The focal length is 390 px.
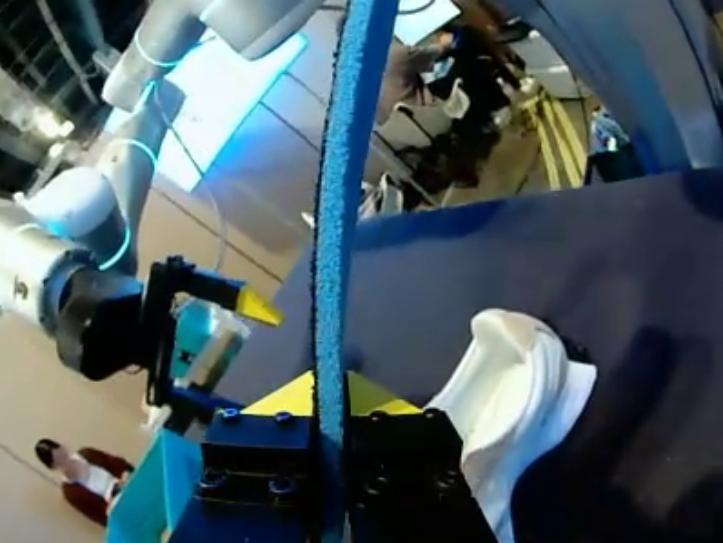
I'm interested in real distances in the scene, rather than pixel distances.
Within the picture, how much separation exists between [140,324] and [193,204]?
2111mm

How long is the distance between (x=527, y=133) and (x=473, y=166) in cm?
40.2

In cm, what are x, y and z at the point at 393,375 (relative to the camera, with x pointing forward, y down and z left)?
(50.9, 14.1, -4.4)

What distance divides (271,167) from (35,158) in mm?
5311

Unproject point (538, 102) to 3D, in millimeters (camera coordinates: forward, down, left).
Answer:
(2000, -990, -1102)

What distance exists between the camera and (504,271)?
0.461 meters

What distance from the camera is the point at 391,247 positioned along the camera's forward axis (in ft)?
2.407

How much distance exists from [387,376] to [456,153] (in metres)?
2.045

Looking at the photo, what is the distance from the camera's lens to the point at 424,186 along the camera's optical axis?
2342 millimetres

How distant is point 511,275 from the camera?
44.8cm

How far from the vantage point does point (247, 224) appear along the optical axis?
2250 mm

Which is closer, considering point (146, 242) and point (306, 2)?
point (306, 2)

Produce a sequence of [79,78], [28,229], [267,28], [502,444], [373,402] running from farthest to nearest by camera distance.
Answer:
[79,78]
[267,28]
[28,229]
[502,444]
[373,402]

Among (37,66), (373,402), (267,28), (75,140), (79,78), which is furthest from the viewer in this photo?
(75,140)

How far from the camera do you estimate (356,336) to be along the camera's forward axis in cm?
63.9

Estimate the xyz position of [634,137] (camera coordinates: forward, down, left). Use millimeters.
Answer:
(617, -257, -580)

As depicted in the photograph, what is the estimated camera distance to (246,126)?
1988 millimetres

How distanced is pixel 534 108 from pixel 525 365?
7.320ft

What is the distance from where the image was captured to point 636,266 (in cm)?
30.6

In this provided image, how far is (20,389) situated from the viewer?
1675 mm

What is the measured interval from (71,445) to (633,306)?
2779mm

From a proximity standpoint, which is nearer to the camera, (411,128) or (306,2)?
(306,2)

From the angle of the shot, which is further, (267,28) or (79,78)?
(79,78)
